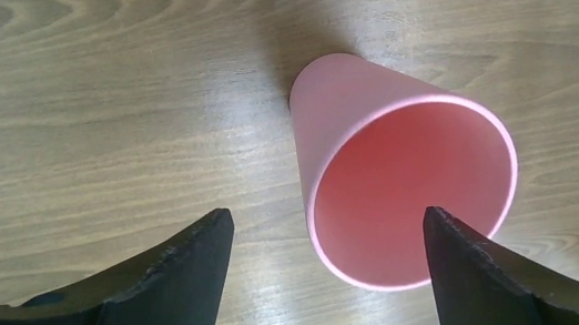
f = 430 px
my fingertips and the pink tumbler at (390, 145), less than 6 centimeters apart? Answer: no
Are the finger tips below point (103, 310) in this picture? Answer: no
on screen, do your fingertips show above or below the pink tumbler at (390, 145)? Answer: below
